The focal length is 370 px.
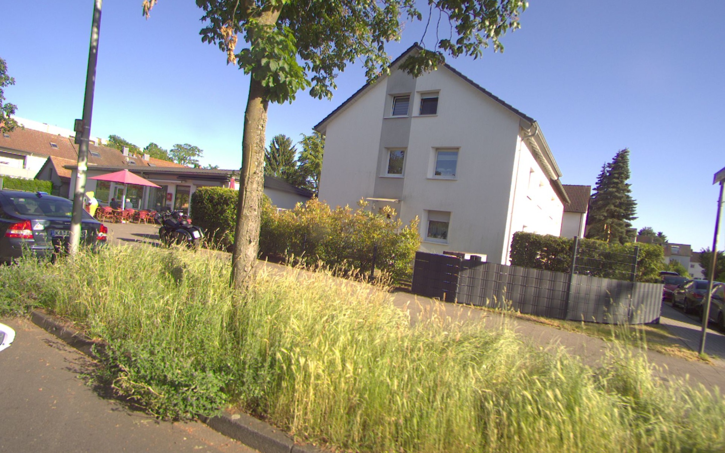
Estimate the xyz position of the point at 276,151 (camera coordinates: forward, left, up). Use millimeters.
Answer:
(72135, 17037, 15805)

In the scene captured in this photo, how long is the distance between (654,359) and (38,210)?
11110 mm

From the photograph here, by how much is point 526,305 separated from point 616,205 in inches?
1766

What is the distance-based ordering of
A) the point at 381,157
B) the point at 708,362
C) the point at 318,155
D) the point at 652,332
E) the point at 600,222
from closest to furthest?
the point at 708,362, the point at 652,332, the point at 381,157, the point at 600,222, the point at 318,155

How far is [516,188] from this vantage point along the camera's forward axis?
50.2 ft

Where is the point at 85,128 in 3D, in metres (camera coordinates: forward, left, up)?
(6.23, 4.66, 1.73)

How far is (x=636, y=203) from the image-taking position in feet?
143

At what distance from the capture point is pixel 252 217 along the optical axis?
4.52 meters

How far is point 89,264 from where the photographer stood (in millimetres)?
5554

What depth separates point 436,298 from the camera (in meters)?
9.11

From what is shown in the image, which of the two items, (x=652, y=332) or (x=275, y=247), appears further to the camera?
(x=275, y=247)

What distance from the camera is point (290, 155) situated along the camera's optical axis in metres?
72.8

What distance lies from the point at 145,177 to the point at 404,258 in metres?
22.7

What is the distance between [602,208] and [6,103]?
53617 mm

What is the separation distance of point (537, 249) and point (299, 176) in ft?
153

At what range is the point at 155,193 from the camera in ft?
84.1

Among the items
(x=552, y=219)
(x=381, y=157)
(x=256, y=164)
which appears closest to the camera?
(x=256, y=164)

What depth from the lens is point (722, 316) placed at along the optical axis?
1168 cm

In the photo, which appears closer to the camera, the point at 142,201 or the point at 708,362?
the point at 708,362

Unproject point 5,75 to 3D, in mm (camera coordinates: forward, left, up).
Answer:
(17714, 17064, 7363)

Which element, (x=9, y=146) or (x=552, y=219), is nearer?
(x=552, y=219)

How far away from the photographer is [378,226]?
10.7m

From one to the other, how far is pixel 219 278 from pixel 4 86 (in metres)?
22.3
